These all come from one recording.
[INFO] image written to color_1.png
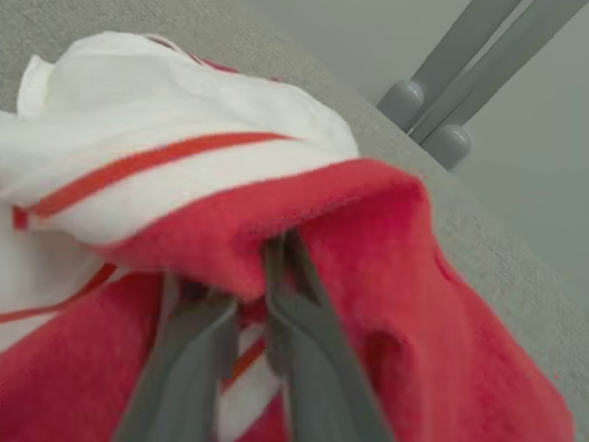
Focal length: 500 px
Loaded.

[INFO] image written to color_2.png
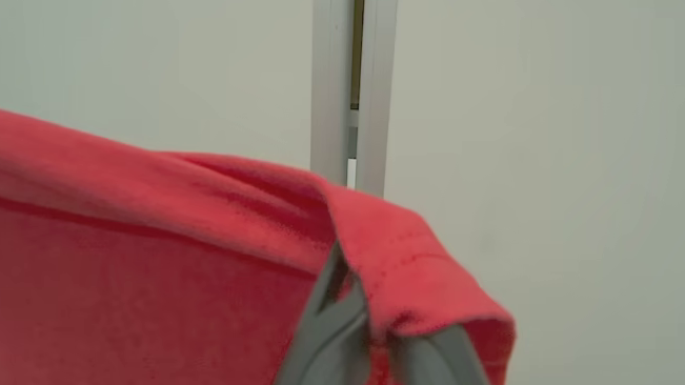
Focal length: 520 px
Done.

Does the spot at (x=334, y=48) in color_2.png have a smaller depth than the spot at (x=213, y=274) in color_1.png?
No.

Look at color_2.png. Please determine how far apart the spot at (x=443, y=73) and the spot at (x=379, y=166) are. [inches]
4.5 inches.

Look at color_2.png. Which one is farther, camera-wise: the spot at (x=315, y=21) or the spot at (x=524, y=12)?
The spot at (x=315, y=21).

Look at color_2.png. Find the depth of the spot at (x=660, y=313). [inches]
18.8 inches.

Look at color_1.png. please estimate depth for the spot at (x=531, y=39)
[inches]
18.6 inches.

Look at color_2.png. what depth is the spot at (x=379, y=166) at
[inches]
21.2 inches.

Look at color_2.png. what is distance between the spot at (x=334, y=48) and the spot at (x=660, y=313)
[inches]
16.4 inches.

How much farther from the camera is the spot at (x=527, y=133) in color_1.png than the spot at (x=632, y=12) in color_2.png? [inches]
2.9 inches.

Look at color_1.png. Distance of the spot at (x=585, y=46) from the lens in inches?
17.7 inches.

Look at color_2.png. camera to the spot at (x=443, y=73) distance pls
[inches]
19.7 inches.

